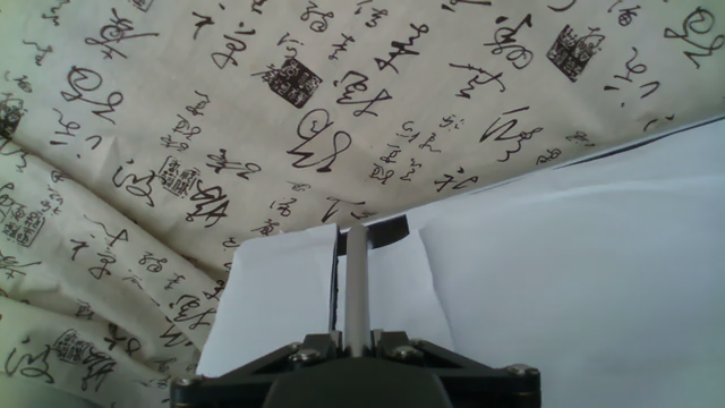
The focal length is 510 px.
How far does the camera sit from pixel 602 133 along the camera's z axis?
402mm

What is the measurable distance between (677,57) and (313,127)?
27.2 cm

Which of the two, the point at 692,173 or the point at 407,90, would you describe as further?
the point at 407,90

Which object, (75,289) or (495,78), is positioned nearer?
(495,78)

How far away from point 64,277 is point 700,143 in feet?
1.680

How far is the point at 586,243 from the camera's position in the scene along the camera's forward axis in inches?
12.25

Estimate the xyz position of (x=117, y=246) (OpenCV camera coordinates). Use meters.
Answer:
(-0.216, 0.041, 0.447)

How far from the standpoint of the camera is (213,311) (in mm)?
481

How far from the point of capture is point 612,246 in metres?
0.305

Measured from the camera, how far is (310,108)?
15.45 inches

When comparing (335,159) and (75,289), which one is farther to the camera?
(75,289)

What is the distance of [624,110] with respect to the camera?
1.289ft

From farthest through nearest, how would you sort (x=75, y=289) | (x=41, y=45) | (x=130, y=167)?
(x=75, y=289), (x=130, y=167), (x=41, y=45)

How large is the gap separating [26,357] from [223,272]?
0.569 feet

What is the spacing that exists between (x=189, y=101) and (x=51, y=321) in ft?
0.781

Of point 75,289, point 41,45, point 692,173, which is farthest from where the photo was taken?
point 75,289

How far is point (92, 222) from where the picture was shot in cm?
43.5

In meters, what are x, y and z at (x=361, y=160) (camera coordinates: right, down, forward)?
(-0.003, -0.032, 0.416)

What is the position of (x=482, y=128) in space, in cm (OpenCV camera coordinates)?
(9.1, -5.5, 40.2)

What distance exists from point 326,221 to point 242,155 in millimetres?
91

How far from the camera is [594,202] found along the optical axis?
326 millimetres

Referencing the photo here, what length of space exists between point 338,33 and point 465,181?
159 millimetres

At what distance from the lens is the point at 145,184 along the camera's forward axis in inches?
16.64
